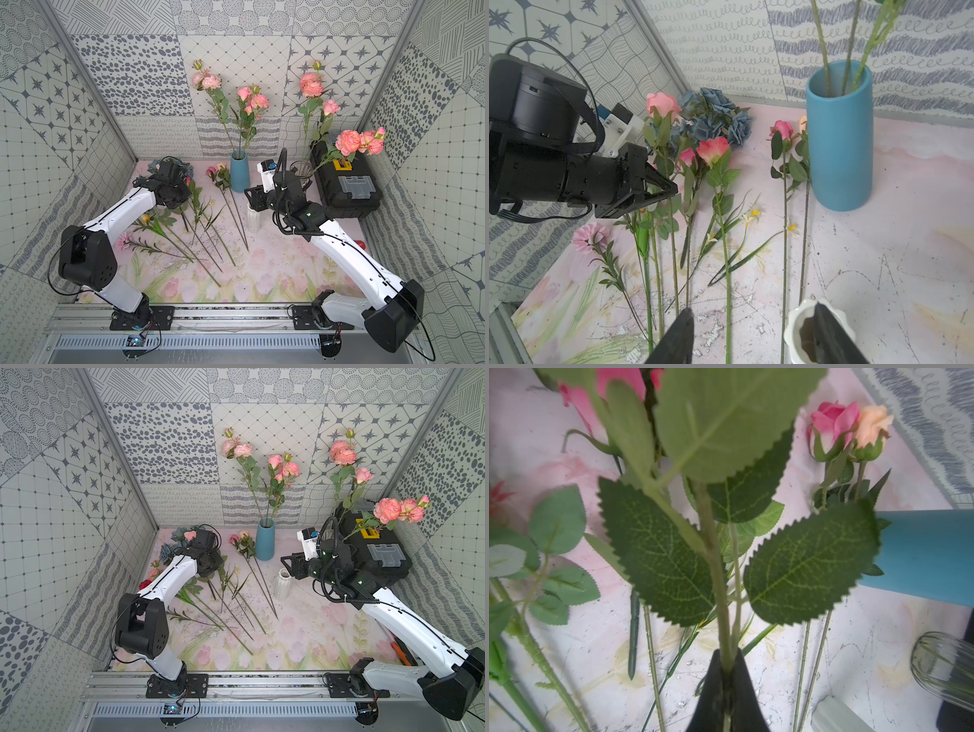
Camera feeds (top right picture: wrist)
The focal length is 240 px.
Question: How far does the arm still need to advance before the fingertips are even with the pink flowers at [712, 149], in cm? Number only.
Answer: 42.9

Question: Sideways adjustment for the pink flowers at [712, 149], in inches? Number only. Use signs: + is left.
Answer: 3.4

